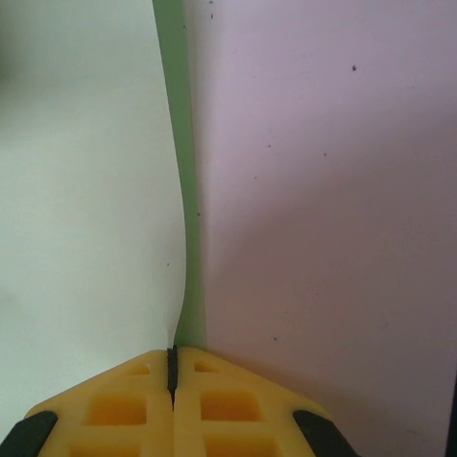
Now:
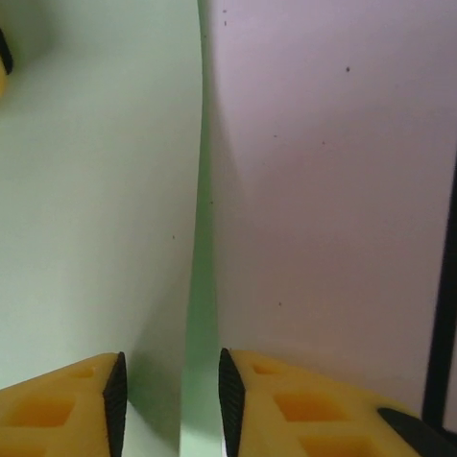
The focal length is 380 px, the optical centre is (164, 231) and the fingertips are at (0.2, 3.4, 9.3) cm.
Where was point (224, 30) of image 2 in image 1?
[210, 23]
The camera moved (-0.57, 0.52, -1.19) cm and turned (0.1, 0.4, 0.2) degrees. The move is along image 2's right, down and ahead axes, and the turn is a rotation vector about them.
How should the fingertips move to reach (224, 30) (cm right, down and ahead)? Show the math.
In image 1: (210, 23)
Lens distortion: small
Without the rotation = (210, 23) rotated by (-0.1, -0.4, -0.2) degrees = (207, 24)
Shift in x = 207 − 224 = -17 px
Pixels from centre = 207 − 164 = 43 px
Depth = (focal length × move right − pixels from centre × move ahead) / shift = (380 × (-0.57) − 43 × (-1.19)) / (-17) = (-216.6 − (-51.17)) / (-17) = -165.43 / (-17) = 9.7 cm
Right of the camera = (x − centre x) × depth / focal length = (224 − 164) × 9.7 / 380 = 1.5 cm
Down from the camera = (y − centre y) × depth / focal length = (30 − 231) × 9.7 / 380 = -5.1 cm
From the fingertips = (right, down, depth) − fingertips = (1.5, -5.1, 9.7) − (0.2, 3.4, 9.3) = (1.3, -8.5, 0.4) cm
If I closed now, would that point be between the fingertips? no
